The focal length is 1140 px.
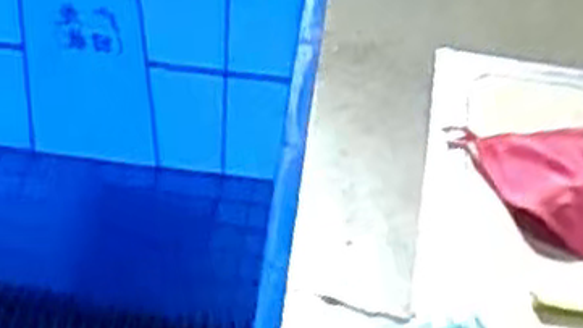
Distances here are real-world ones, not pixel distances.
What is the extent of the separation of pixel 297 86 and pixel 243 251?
14.97 inches

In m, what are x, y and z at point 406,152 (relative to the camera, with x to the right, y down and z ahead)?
(0.156, -0.015, 1.561)

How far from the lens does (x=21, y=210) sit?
4.128 feet

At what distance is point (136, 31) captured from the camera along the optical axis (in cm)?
114.6

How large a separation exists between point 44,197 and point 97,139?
0.289ft

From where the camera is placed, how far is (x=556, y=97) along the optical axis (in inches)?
34.39

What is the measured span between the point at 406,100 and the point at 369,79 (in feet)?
0.284

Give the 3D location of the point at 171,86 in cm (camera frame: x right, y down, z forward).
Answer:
(-12.7, -8.2, 120.5)

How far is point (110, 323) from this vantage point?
0.975m

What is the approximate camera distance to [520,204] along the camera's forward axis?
746 mm

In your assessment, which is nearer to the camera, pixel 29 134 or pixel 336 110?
pixel 29 134

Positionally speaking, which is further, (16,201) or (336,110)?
(336,110)

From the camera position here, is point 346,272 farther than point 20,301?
Yes

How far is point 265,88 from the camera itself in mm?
1180

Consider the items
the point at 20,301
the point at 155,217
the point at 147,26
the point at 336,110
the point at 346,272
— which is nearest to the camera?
the point at 20,301

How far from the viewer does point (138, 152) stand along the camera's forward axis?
127.4 centimetres

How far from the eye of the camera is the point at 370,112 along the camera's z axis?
161.2 centimetres

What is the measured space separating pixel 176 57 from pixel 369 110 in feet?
1.654

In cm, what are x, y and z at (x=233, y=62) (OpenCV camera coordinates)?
(-6.0, -10.4, 116.4)

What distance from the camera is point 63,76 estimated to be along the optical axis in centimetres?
120.6

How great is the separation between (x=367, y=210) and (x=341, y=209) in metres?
0.034

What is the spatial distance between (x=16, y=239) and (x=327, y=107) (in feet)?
1.738

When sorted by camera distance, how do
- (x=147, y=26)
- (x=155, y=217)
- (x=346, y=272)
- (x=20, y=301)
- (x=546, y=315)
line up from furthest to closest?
(x=346, y=272)
(x=155, y=217)
(x=147, y=26)
(x=20, y=301)
(x=546, y=315)
